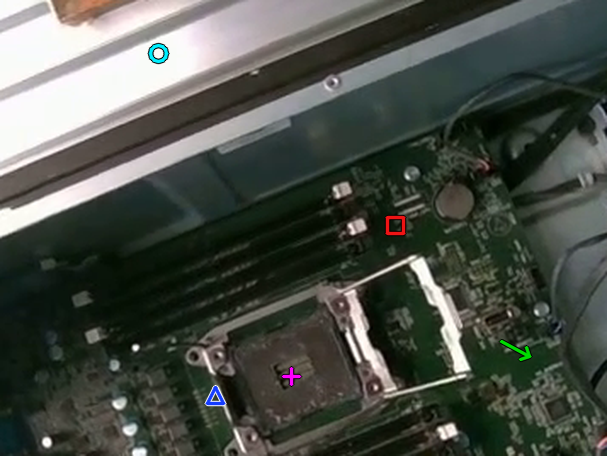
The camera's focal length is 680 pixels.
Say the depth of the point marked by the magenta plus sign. 0.355 metres.
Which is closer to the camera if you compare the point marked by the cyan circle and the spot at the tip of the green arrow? The spot at the tip of the green arrow.
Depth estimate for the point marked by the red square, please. 0.367 metres.
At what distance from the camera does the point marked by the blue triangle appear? 0.355 metres.
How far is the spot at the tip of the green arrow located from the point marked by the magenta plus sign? 0.128 metres.
